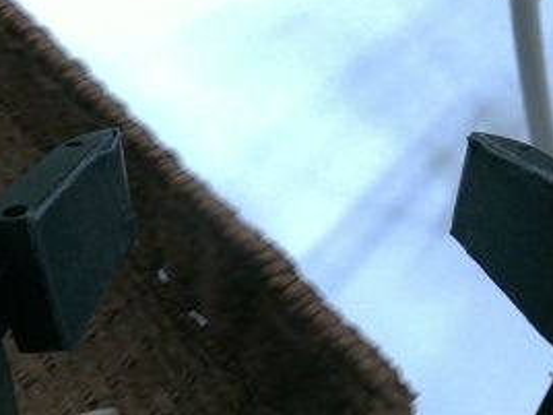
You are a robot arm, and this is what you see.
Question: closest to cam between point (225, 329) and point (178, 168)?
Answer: point (178, 168)

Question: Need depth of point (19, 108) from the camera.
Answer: ~0.247 m

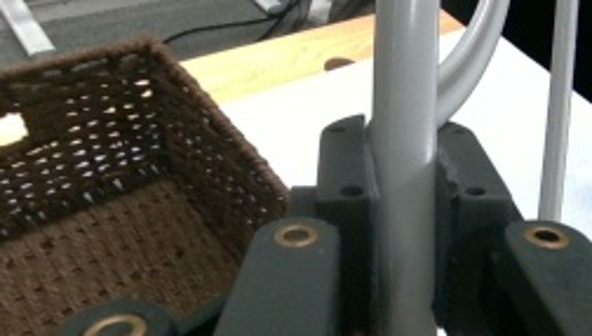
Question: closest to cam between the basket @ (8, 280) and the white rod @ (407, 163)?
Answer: the white rod

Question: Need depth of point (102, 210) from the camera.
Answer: ~0.400 m

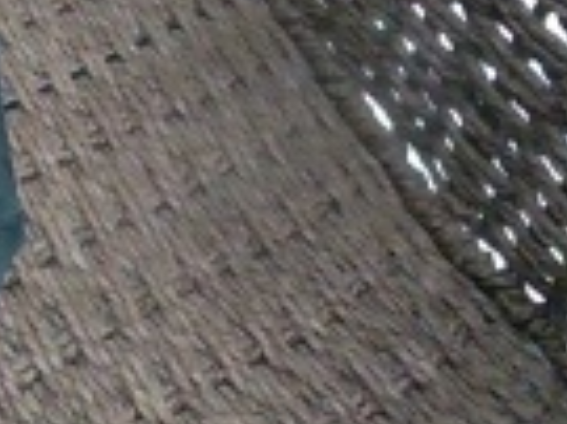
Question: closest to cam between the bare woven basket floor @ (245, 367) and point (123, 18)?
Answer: the bare woven basket floor @ (245, 367)

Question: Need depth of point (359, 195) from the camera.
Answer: ~0.260 m

